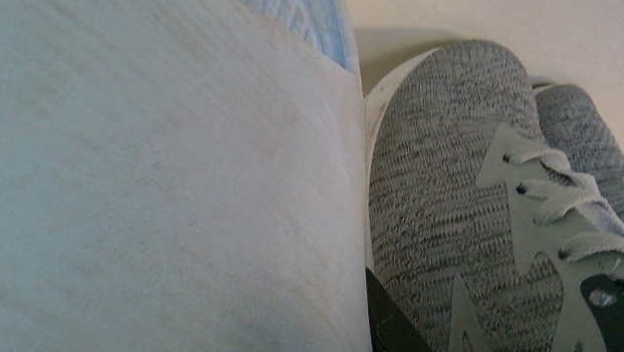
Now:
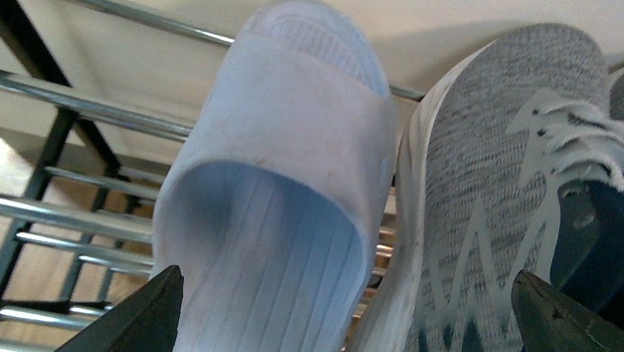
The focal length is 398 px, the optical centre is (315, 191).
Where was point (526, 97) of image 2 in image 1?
[489, 135]
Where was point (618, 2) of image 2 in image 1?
[547, 28]
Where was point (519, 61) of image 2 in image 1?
[465, 85]
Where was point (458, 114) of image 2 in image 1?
[406, 148]
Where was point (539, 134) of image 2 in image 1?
[519, 191]
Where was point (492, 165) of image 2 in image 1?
[469, 230]
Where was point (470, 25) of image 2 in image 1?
[400, 30]
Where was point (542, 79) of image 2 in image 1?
[496, 111]
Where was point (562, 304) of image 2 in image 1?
on the gripper
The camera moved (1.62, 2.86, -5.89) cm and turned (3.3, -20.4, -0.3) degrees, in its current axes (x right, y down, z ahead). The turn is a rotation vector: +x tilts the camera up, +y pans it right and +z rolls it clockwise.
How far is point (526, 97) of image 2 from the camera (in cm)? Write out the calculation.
In image 1: (489, 135)
Lens distortion: small
Without the rotation = (489, 135) rotated by (-3.3, 20.4, 0.3) degrees = (697, 148)
Shift in x = 697 - 526 = 171 px
Pixels from centre = 697 - 315 = 382 px
Depth = (focal length × move right - pixels from centre × move ahead) / shift = (398 × 1.62 - 382 × (-5.89)) / 171 = (644.76 - (-2249.98)) / 171 = 2894.74 / 171 = 16.9 cm
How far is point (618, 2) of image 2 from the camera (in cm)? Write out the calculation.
In image 1: (547, 28)
Lens distortion: small
Without the rotation = (547, 28) rotated by (-3.3, 20.4, 0.3) degrees = (790, 4)
Shift in x = 790 - 618 = 172 px
Pixels from centre = 790 - 315 = 475 px
Depth = (focal length × move right - pixels from centre × move ahead) / shift = (398 × 1.62 - 475 × (-5.89)) / 172 = (644.76 - (-2797.75)) / 172 = 3442.51 / 172 = 20.0 cm
